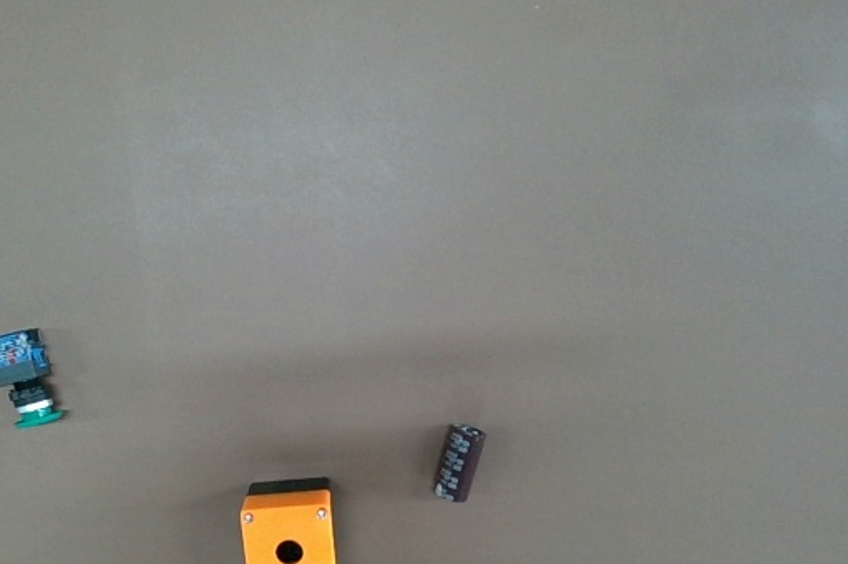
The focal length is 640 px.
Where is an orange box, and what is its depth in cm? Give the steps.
Position in the image: (286, 515)
Edge pixels: (244, 542), (332, 535)
Apparent span = sqrt((332 - 244)^2 + (542 - 535)^2) = 88 px
Actual span: about 7.1 cm
Distance from the camera = focal length * actual span / apparent span = 640 * 7.1 / 88 = 51.6 cm
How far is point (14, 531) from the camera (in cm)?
57.7
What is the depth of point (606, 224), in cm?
52.7
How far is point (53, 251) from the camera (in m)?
0.526
